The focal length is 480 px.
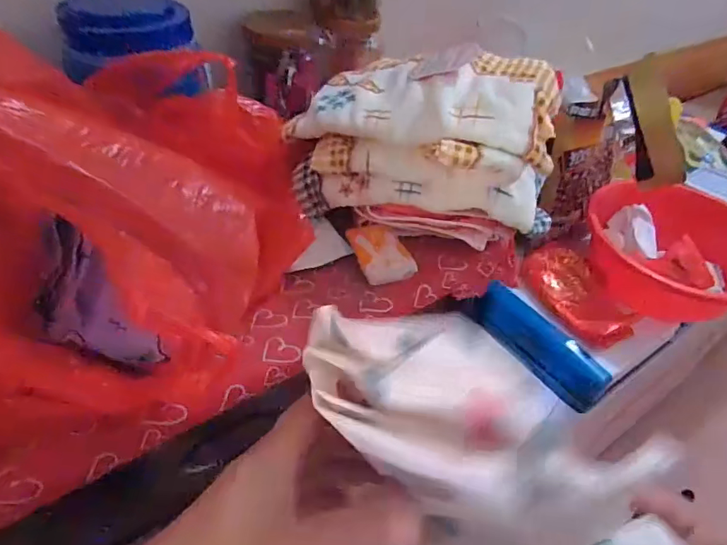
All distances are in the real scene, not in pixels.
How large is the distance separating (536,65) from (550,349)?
419 mm

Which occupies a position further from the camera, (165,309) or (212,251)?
(212,251)

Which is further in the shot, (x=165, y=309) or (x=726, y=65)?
(x=726, y=65)

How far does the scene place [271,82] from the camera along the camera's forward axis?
65.5 cm

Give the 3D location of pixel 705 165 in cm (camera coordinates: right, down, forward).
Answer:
(76.6, -23.7, 105.5)

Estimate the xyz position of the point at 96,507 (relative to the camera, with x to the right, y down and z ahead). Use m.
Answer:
(-0.211, 0.186, 0.371)

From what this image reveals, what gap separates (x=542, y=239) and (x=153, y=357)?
68.8 cm

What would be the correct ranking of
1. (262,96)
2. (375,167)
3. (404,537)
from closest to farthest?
(404,537), (375,167), (262,96)

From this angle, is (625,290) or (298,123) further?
(625,290)

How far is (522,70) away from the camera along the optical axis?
1.719ft

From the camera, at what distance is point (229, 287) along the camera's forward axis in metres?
0.372

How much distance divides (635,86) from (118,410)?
864 mm

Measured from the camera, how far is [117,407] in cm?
38.1

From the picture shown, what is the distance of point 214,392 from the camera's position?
40.8 centimetres

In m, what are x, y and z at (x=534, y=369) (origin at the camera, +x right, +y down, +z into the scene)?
(0.284, 0.161, 0.763)

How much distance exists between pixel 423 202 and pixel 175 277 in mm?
279

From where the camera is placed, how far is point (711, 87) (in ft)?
5.387

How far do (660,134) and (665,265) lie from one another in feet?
0.712

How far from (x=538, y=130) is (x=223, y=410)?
1.275 ft

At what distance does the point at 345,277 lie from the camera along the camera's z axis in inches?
20.04

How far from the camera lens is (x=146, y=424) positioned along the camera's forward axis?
388 mm

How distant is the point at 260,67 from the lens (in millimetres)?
647

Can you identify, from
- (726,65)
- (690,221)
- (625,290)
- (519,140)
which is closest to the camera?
(519,140)
